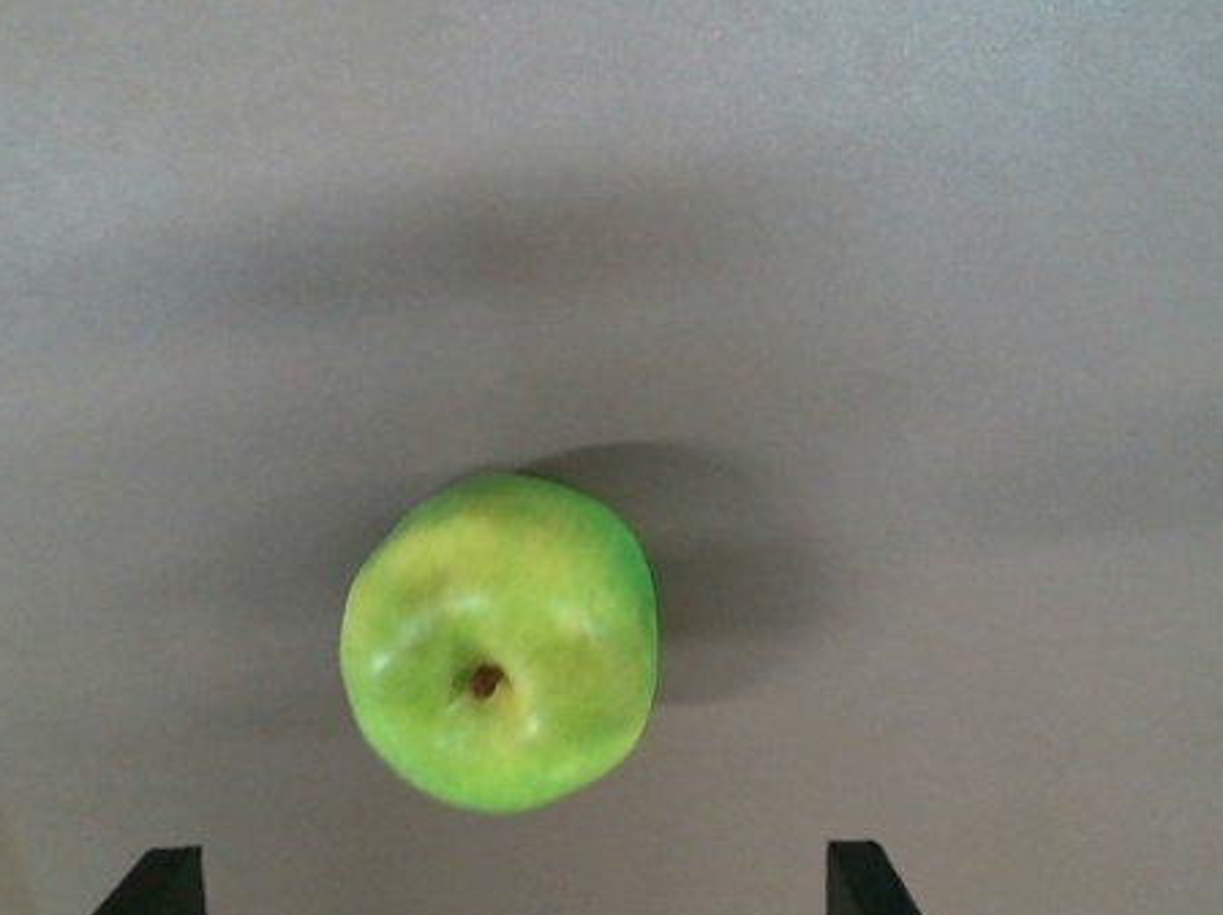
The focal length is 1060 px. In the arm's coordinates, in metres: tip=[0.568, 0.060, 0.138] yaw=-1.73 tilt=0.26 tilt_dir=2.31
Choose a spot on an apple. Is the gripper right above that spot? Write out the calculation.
Apple: at (499, 641)
Where the gripper would land: (592, 635)
Error right in the picture ≈ -0.020 m
Error up in the picture ≈ -0.001 m
Picture right, in the arm's axes = (cos(yaw), sin(yaw)) = (cos(-1.73), sin(-1.73)) = (-0.159, -0.987)
Picture up, in the arm's axes = (-sin(yaw), cos(yaw)) = (0.987, -0.159)
Move = error right × picture right + error up × picture up = -0.020 × (-0.159, -0.987) + (-0.001) × (0.987, -0.159) = (0.002, 0.020) m
Target = tip + move = (0.568, 0.060) + (0.002, 0.020) = (0.570, 0.080) m
Distance to move = √(0.002² + 0.020²) = 0.02010 m
Lined up (within 0.02 m)? 0.02010 ≥ 0.02, so no
